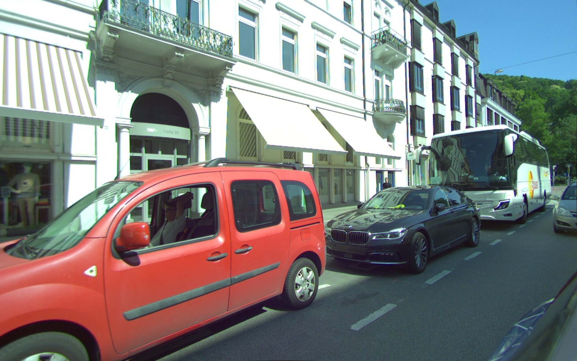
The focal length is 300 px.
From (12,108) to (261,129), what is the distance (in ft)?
21.0

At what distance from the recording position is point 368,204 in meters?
6.96

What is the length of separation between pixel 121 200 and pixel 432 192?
232 inches

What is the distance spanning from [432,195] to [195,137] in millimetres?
8128

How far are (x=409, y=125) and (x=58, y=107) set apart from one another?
2138cm

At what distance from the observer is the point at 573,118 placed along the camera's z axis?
68.4m

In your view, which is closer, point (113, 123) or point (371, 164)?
point (113, 123)

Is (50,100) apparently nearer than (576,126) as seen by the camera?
Yes

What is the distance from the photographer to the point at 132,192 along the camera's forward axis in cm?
251

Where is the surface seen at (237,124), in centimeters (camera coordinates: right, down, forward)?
(-187, -202, 1186)

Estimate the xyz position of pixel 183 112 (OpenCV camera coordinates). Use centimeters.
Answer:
(-376, -229, 1106)

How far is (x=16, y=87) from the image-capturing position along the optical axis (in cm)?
599

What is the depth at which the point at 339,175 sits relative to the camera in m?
17.1

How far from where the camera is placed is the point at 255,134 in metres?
13.0

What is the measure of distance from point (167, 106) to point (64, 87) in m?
4.02

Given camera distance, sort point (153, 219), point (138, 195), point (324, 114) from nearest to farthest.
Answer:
point (138, 195)
point (153, 219)
point (324, 114)

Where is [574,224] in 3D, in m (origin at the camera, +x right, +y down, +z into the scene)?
(7.95, 1.25, 8.19)

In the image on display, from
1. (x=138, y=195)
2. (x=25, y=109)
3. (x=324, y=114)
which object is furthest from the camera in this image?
(x=324, y=114)

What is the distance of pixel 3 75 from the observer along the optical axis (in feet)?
20.0

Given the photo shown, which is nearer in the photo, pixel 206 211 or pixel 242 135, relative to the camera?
pixel 206 211

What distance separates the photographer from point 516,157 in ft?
33.2

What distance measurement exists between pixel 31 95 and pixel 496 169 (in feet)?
43.0

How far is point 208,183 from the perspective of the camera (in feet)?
9.89
